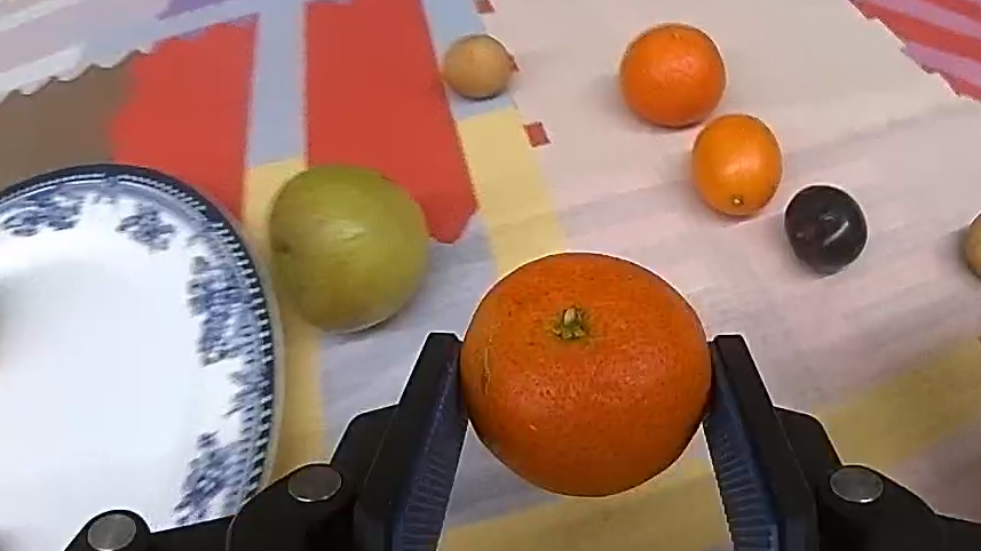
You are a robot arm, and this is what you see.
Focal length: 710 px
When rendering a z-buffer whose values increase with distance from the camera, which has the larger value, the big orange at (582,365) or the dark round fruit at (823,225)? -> the dark round fruit
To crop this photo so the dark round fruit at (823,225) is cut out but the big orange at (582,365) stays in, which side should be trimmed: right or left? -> right
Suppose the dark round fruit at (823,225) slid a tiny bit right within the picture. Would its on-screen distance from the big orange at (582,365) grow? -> yes
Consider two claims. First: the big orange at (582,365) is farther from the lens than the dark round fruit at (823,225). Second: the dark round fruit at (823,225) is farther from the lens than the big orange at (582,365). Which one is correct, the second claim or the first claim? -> the second claim
